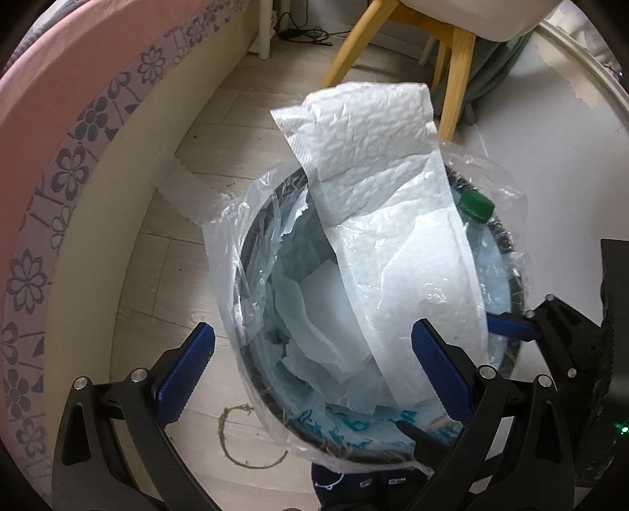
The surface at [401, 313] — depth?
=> Approximately 18 cm.
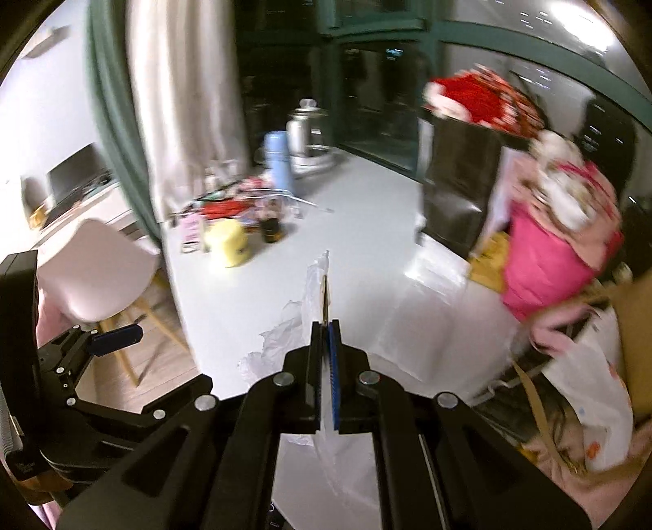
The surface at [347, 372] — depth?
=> Approximately 8 cm.
